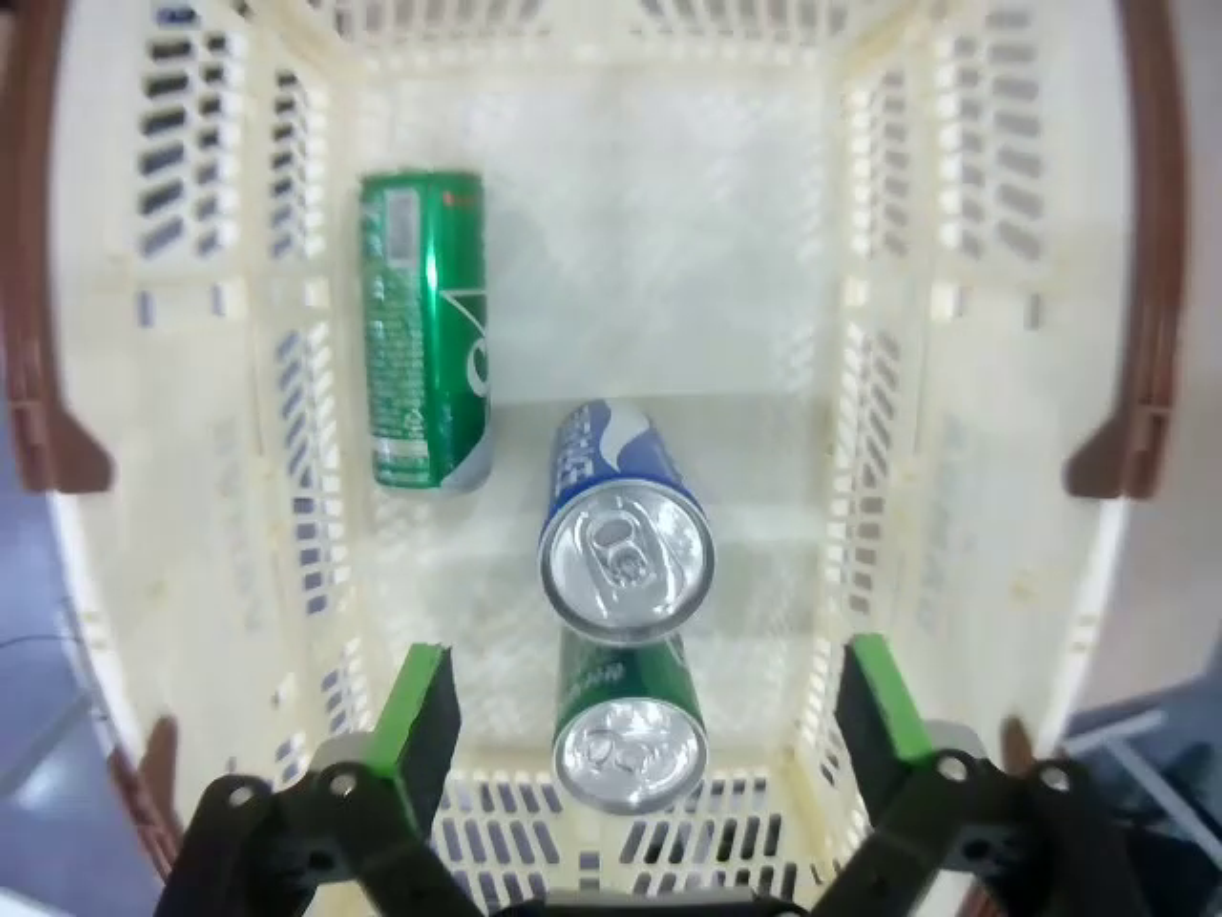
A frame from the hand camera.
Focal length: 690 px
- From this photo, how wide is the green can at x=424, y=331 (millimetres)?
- 48mm
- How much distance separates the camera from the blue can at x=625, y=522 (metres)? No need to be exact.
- Approximately 0.19m.
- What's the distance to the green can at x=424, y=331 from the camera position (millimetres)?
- I'd say 253mm.
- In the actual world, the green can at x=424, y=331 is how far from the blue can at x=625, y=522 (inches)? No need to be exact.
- Just about 5in.
